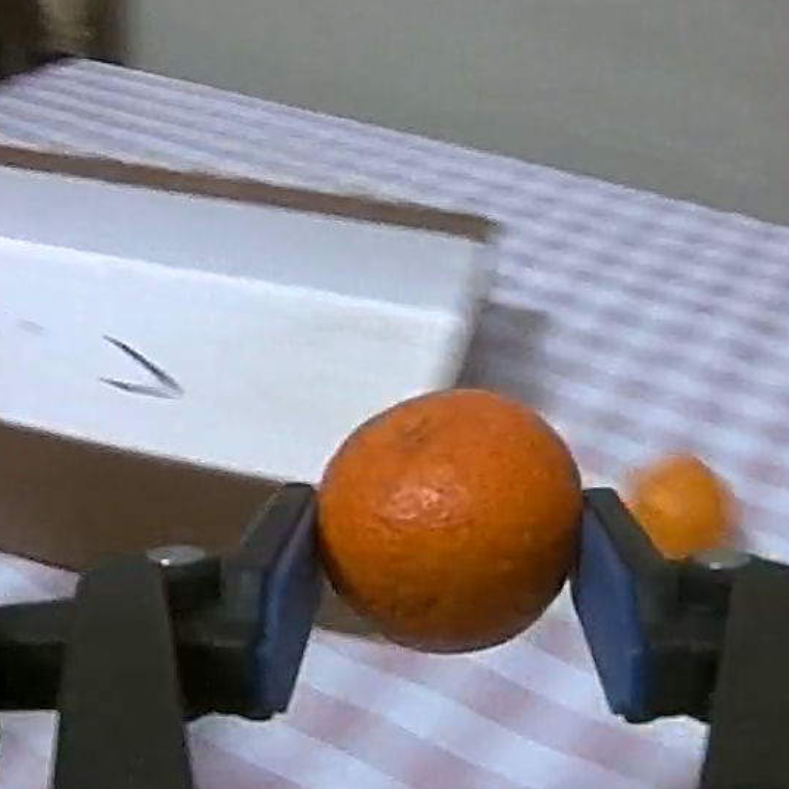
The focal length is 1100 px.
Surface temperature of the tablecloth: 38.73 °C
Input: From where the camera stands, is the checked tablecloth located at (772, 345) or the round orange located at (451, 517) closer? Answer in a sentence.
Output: In this photo, of the checked tablecloth located at (772, 345) and the round orange located at (451, 517), the one closer to the camera is the round orange.
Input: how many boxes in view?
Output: One box
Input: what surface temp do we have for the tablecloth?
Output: The tablecloth's surface temperature is 38.73 °C.
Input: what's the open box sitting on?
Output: The open box is sitting on a checked tablecloth.
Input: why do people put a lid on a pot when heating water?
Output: A lid traps heat and steam, so the water boils faster.
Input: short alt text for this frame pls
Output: Gripper holding an orange near an open box
